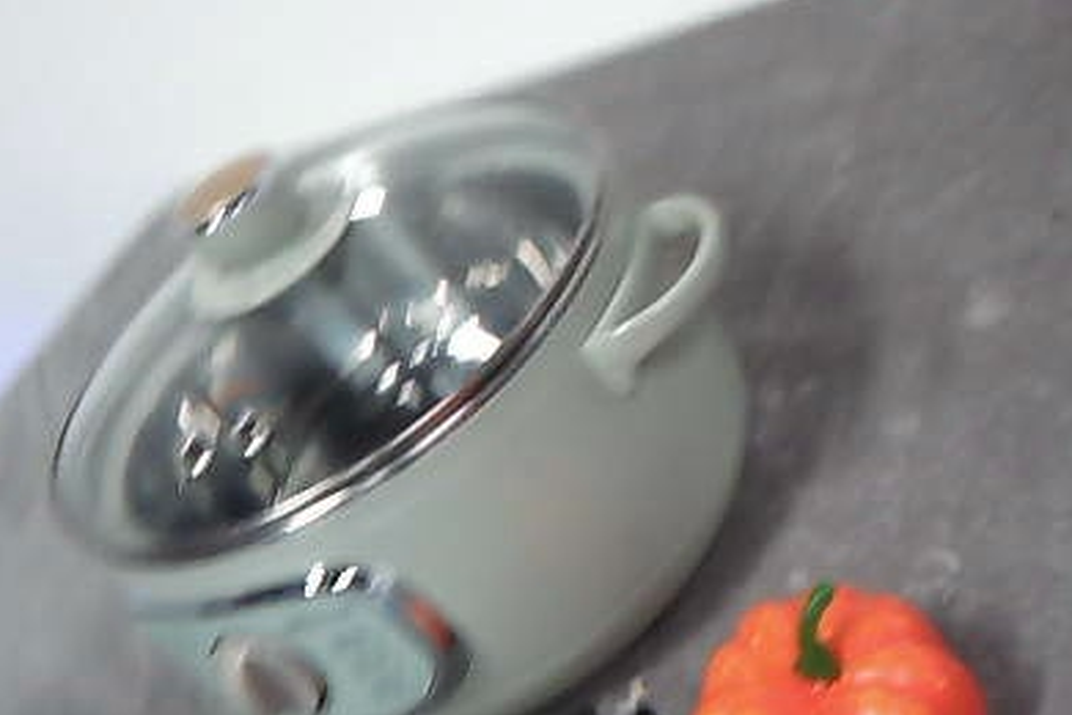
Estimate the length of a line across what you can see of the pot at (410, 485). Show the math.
Physical size ~ 21.1 cm
Edge pixels: (217, 175), (625, 644)
Apparent size = sqrt((625 - 217)**2 + (644 - 175)**2) = 622 px
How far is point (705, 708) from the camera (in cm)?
36.0
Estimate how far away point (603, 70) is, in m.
0.838
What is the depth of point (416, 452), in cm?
36.7
